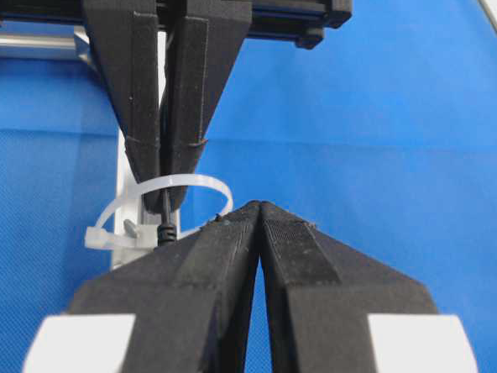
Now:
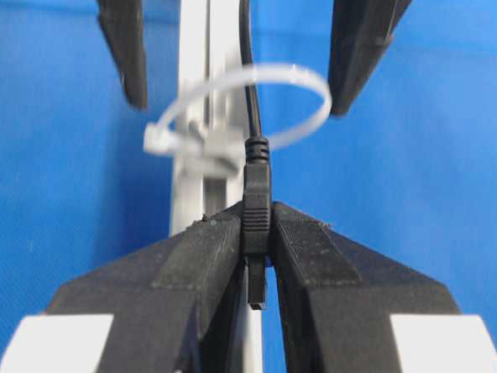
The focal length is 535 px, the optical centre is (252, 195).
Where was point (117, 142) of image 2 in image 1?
[65, 240]
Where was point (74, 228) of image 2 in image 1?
[27, 317]
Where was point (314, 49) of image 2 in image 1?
[237, 151]
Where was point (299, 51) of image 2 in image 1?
[224, 153]
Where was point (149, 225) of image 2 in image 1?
hidden
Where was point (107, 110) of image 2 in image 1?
[56, 213]
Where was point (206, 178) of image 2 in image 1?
hidden
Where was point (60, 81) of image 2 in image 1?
[16, 191]
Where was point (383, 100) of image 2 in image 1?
[297, 189]
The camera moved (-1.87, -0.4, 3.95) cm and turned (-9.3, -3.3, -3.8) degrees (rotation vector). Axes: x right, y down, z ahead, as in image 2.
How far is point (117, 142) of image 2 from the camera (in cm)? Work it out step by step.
Same point in image 1: (65, 240)
Lens distortion: small
With the camera's turn undone = (65, 240) rotated by (9.3, 3.3, 3.8) degrees = (99, 142)
Shift in x = 99 − 117 = -18 px
Pixels from centre = 99 − 252 = -153 px
Depth = (focal length × move right − pixels from centre × move ahead) ÷ shift = (535 × (-1.87) − (-153) × 3.95) ÷ (-18) = (-1000.45 − (-604.35)) ÷ (-18) = -396.1 ÷ (-18) = 22.0 cm
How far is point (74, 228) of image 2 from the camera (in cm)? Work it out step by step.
Same point in image 1: (27, 317)
Lens distortion: small
With the camera's turn undone = (27, 317) rotated by (9.3, 3.3, 3.8) degrees = (62, 213)
Shift in y = 213 − 228 = -15 px
Pixels from centre = 213 − 195 = 18 px
Depth = (focal length × move down − pixels from centre × move ahead) ÷ shift = (535 × (-0.4) − 18 × 3.95) ÷ (-15) = (-214 − 71.1) ÷ (-15) = -285.1 ÷ (-15) = 19.0 cm
